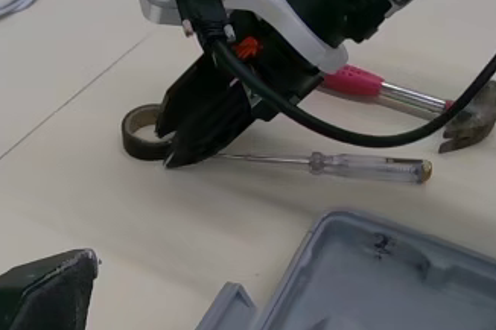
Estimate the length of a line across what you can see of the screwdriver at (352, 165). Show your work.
Physical size ≈ 12.6 cm
Edge pixels: (218, 153), (430, 173)
Size in the image = √((430 − 218)² + (173 − 153)²) = 213 px
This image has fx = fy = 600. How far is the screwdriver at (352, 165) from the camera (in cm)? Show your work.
Depth = focal length × physical size / size in the image = 600 × 12.6 / 213 = 35.5 cm
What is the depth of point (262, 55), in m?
0.290
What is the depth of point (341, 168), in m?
0.357
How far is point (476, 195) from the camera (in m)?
0.350
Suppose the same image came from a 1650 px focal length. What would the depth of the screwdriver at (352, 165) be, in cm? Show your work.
Depth = focal length × physical size / size in the image = 1650 × 12.6 / 213 = 97.6 cm
